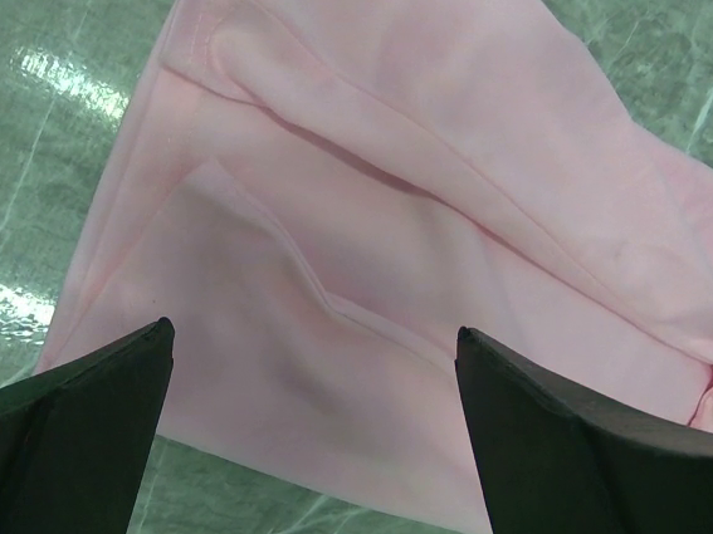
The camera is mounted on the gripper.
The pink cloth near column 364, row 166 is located 0.09 m from the end effector's fingertips.
